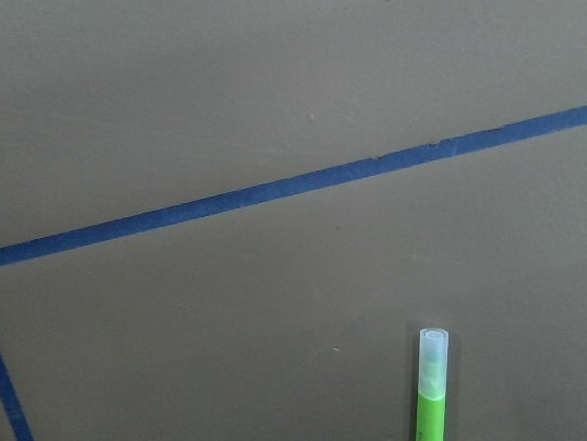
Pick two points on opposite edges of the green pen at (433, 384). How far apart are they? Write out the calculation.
True size ≈ 1.5 cm
Edges: (417, 384), (445, 385)
Size in the image = √((445 − 417)² + (385 − 384)²) = 28 px
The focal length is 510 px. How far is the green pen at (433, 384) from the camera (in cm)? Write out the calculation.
Distance from the camera = focal length × true size ÷ size in the image = 510 × 1.5 ÷ 28 = 27.3 cm
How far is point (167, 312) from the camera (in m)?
0.28
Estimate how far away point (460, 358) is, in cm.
29.1
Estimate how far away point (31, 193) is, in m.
0.27
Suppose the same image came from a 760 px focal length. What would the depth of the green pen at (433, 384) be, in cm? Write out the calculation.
Distance from the camera = focal length × true size ÷ size in the image = 760 × 1.5 ÷ 28 = 40.7 cm
